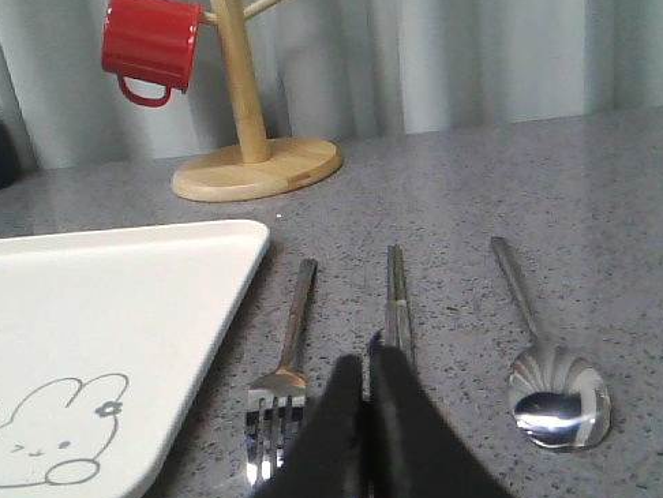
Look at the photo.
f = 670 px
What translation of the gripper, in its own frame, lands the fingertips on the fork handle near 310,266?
Move 34 mm left, 98 mm down and 268 mm forward.
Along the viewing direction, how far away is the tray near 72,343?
The tray sits about 351 mm away.
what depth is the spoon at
Looks like 254 mm.
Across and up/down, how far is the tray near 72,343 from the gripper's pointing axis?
Aligning the claw with the tray near 72,343 in the gripper's own frame takes 153 mm left and 113 mm down.
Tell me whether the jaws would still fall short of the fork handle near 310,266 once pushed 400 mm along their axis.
No.
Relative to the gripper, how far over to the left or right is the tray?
Looks like 153 mm left.
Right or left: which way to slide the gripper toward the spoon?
Right, judging by the image.
